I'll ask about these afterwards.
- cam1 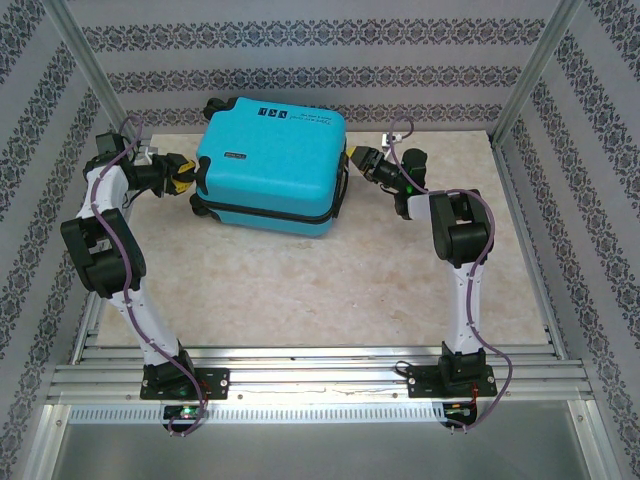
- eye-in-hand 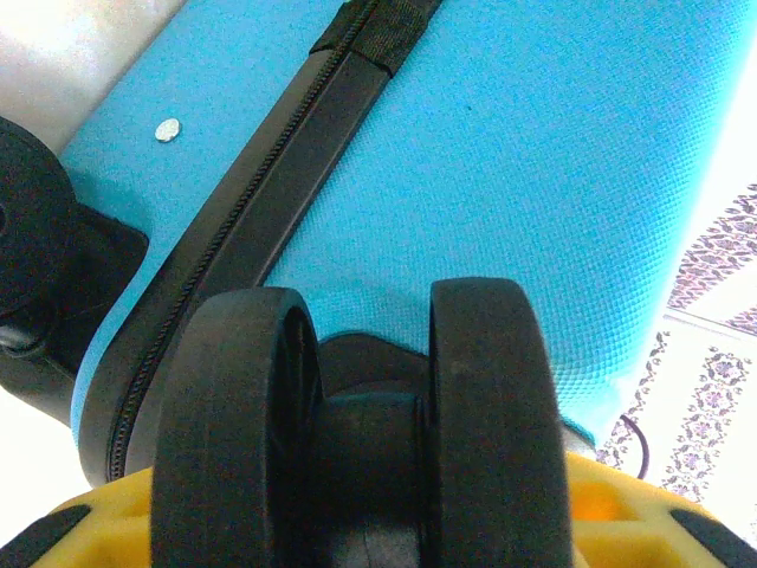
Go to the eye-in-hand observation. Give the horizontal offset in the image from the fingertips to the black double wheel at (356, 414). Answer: left: 0.3 cm
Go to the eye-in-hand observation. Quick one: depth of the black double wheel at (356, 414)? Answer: about 7.7 cm
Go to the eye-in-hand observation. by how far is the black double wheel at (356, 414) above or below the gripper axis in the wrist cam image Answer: up: 1.9 cm
